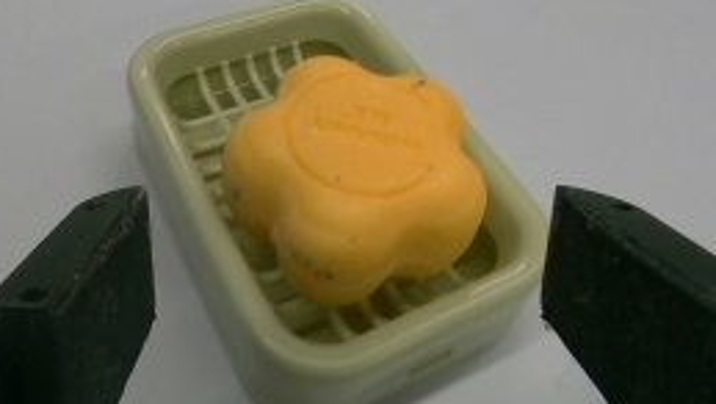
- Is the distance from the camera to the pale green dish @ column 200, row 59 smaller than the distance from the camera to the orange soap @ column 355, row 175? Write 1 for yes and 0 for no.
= 0
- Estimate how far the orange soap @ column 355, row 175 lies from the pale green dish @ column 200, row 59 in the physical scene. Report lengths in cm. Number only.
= 7.6
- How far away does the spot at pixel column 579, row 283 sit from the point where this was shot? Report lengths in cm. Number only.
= 9.3
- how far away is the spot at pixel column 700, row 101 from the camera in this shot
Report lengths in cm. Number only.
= 25.0
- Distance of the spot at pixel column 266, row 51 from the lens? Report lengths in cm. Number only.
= 19.7
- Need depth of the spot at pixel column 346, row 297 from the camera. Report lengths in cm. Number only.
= 14.7
